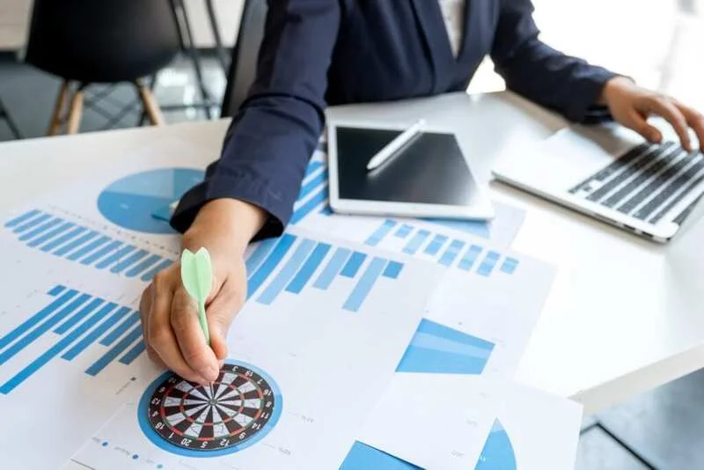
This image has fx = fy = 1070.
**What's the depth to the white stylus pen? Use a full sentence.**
The z-distance from the camera to the white stylus pen is 137 cm.

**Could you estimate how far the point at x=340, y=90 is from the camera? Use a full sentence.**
The range from the camera to the point at x=340, y=90 is 161 cm.

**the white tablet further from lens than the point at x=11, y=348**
Yes

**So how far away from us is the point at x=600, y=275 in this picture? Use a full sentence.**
The estimated depth of the point at x=600, y=275 from the camera is 118 cm.

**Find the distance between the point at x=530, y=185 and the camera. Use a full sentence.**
The depth at the point at x=530, y=185 is 133 cm.

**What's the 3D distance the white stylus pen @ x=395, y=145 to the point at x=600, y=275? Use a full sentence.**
In the real scene, the white stylus pen @ x=395, y=145 and the point at x=600, y=275 are separated by 33 cm, point to point.

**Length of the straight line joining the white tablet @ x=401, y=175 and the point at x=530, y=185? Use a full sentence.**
The distance separating the white tablet @ x=401, y=175 and the point at x=530, y=185 is roughly 16 cm.

